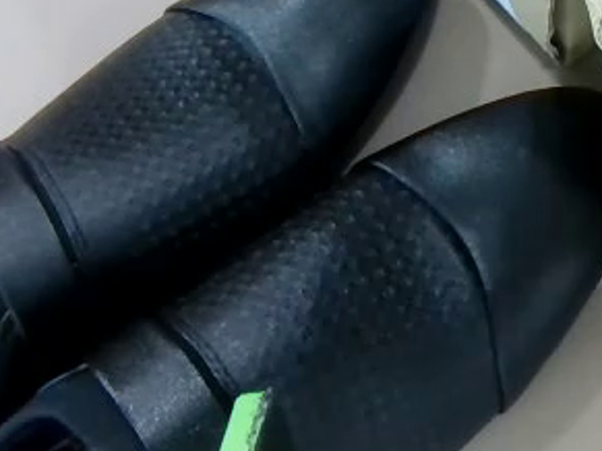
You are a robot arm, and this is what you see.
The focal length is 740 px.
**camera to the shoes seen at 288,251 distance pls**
8.4 inches.

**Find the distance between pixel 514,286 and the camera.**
8.1 inches.

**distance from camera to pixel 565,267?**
8.1 inches.

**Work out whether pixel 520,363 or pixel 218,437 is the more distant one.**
Pixel 520,363.

